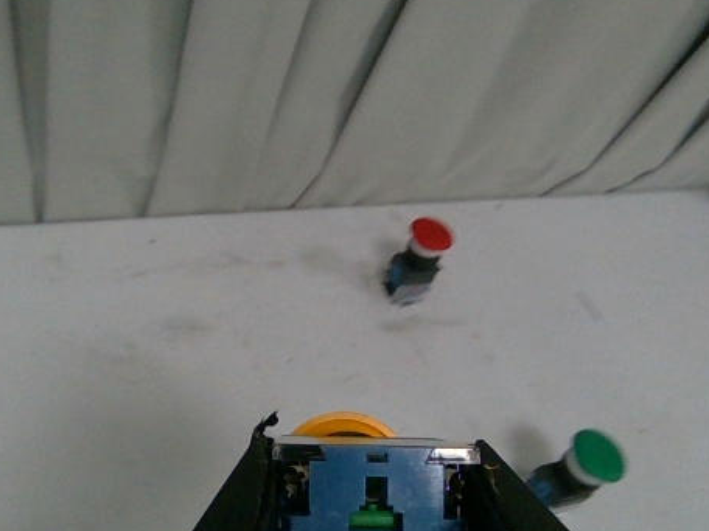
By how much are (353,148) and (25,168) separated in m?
0.267

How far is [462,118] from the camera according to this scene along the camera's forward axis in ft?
1.890

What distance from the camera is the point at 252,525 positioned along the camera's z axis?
0.239ft

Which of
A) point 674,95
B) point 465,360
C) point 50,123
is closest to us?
point 50,123

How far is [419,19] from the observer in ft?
1.520

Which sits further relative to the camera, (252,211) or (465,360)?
(252,211)

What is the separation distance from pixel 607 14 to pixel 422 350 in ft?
1.060

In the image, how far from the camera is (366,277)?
22.68 inches

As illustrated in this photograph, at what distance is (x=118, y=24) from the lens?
1.240 ft

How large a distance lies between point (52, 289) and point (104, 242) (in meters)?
0.066

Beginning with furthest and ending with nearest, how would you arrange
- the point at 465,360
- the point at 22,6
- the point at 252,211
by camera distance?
the point at 252,211 > the point at 465,360 > the point at 22,6

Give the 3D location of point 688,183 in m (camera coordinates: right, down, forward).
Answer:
(0.410, -0.099, 0.803)

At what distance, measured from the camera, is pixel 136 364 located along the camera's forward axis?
16.96 inches

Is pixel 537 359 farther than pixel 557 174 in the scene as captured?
No

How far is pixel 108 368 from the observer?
421 mm

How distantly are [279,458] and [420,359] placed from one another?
0.441 metres

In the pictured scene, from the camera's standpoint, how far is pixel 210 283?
20.09 inches

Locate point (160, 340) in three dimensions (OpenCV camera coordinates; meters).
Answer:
(-0.145, 0.057, 0.452)

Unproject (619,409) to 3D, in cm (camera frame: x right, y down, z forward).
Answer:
(23.0, 12.6, 55.0)

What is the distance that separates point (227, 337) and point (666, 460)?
0.377 m

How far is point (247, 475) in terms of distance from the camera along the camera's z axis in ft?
0.268

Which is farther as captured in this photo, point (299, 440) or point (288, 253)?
point (288, 253)

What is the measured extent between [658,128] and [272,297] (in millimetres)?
464
